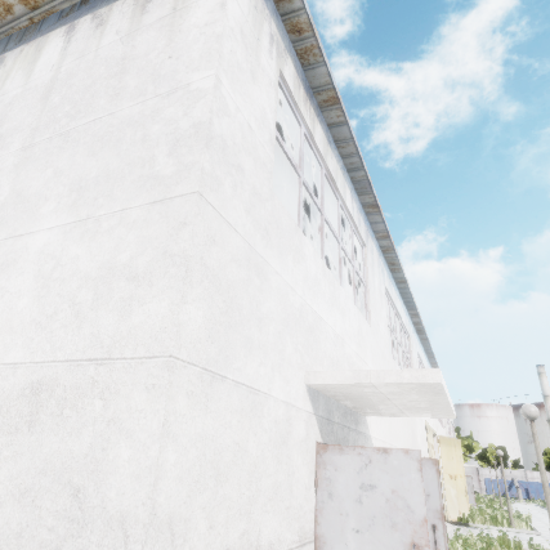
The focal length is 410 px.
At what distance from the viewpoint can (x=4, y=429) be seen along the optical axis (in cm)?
308

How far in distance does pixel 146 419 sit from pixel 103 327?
85 centimetres

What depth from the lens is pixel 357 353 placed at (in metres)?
7.86

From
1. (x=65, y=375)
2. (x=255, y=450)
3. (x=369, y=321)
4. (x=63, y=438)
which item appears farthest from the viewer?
(x=369, y=321)

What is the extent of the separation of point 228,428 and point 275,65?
465cm

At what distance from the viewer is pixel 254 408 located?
3734mm

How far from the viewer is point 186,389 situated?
2.83m

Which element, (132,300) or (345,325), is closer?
(132,300)

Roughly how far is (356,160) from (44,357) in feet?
24.2

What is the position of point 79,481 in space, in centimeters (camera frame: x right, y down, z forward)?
(-127, 133, 264)

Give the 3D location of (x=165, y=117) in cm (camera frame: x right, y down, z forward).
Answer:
(-106, -152, 387)

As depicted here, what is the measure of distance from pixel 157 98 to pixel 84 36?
2.53 metres

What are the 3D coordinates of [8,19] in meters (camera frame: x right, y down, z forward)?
(-4.53, -4.33, 6.55)

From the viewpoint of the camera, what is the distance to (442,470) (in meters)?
22.9

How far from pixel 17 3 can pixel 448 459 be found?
25.2 meters

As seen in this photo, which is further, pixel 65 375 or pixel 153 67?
pixel 153 67

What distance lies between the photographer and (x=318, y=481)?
493 cm

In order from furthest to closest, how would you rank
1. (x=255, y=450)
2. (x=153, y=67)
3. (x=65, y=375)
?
(x=153, y=67) > (x=255, y=450) > (x=65, y=375)

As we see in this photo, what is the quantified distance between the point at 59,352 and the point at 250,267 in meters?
1.82

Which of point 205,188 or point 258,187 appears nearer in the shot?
point 205,188

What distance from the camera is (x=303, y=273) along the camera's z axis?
18.1ft

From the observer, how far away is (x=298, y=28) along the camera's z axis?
617 centimetres

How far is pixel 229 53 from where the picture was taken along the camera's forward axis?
418 centimetres
